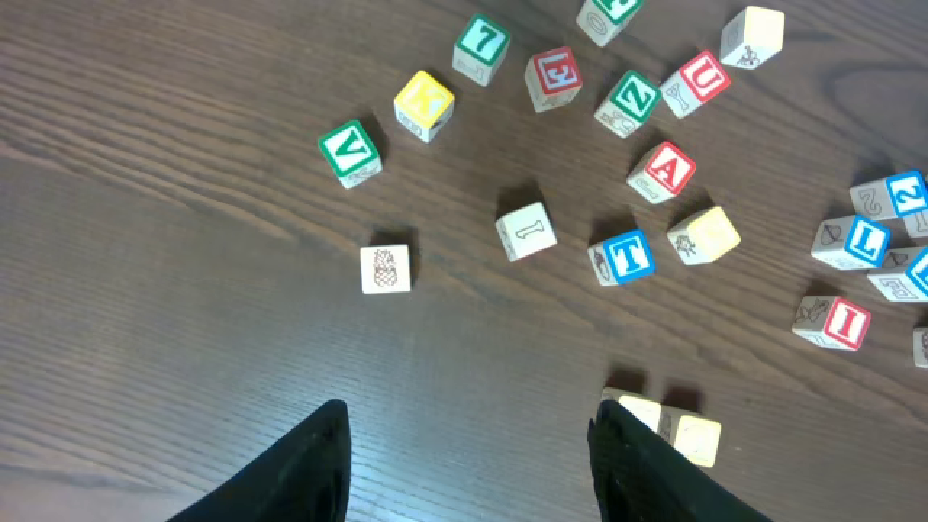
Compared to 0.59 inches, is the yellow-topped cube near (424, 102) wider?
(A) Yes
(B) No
(A)
